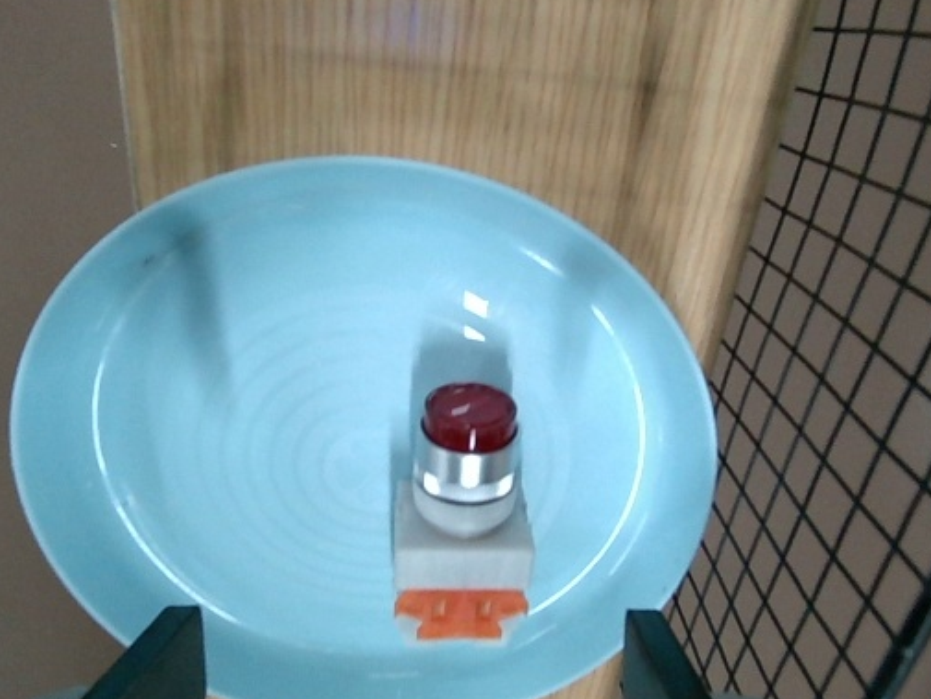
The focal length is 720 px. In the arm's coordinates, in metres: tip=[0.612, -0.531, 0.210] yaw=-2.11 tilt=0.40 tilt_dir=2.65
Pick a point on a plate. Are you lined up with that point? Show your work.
Plate: pixel (233, 445)
Going straight down, the gripper lands at: (417, 566)
Gap right in the picture ≈ -0.053 m
Gap up in the picture ≈ 0.019 m
Picture right, in the arm's axes = (cos(yaw), sin(yaw)) = (cos(-2.11), sin(-2.11)) = (-0.513, -0.858)
Picture up, in the arm's axes = (-sin(yaw), cos(yaw)) = (0.858, -0.513)
Move = gap right · picture right + gap up · picture up = -0.053 · (-0.513, -0.858) + 0.019 · (0.858, -0.513) = (0.043, 0.036) m
Target = tip + move = (0.612, -0.531) + (0.043, 0.036) = (0.655, -0.495) m
Distance to move = √(0.043² + 0.036²) = 0.056 m
Lined up (within 0.02 m)? 0.056 ≥ 0.02, so no
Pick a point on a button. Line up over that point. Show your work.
Button: pixel (463, 491)
Going straight down, the gripper lands at: (417, 566)
Gap right in the picture ≈ 0.012 m
Gap up in the picture ≈ 0.023 m
Picture right, in the arm's axes = (cos(yaw), sin(yaw)) = (cos(-2.11), sin(-2.11)) = (-0.513, -0.858)
Picture up, in the arm's axes = (-sin(yaw), cos(yaw)) = (0.858, -0.513)
Move = gap right · picture right + gap up · picture up = 0.012 · (-0.513, -0.858) + 0.023 · (0.858, -0.513) = (0.014, -0.022) m
Target = tip + move = (0.612, -0.531) + (0.014, -0.022) = (0.626, -0.553) m
Distance to move = √(0.014² + (-0.022)²) = 0.026 m
Lined up before the move (within 0.02 m)? 0.026 ≥ 0.02, so no
